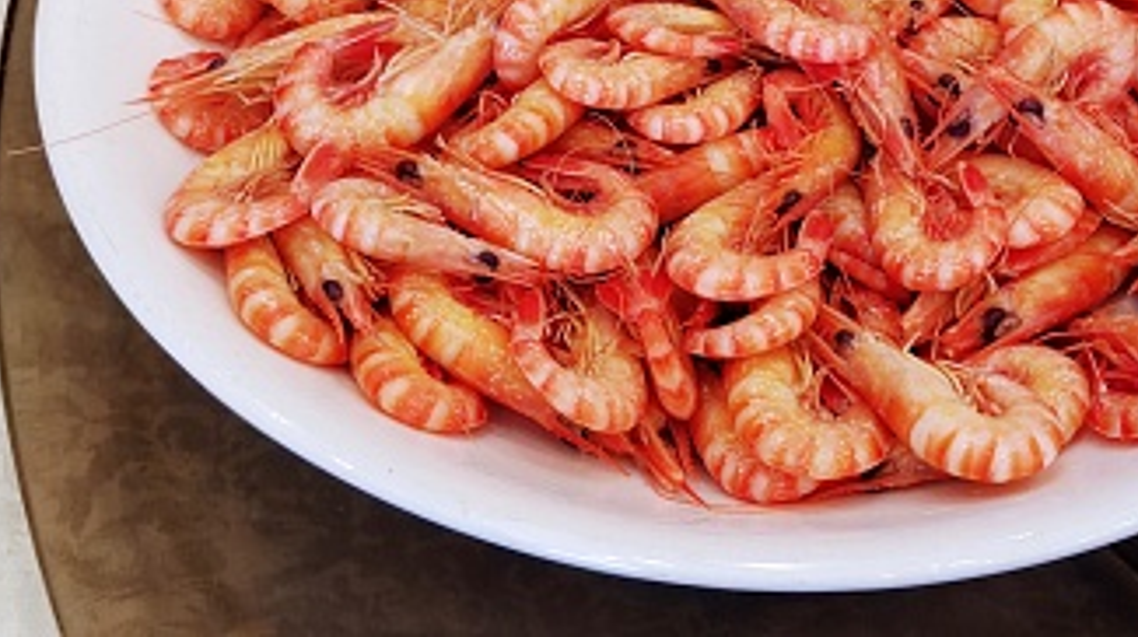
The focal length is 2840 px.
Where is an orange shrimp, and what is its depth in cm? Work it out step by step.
Pixel: (964, 407)
Opposite edges: (814, 348), (1076, 428)
Apparent size = √((1076 - 814)² + (428 - 348)²) = 274 px
Real size ≈ 5.7 cm
Depth = focal length × real size / apparent size = 2840 × 5.7 / 274 = 59.1 cm
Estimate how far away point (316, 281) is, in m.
0.61
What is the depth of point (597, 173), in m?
0.63
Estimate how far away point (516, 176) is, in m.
0.63
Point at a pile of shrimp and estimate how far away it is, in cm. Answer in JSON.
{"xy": [779, 92], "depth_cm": 64.6}
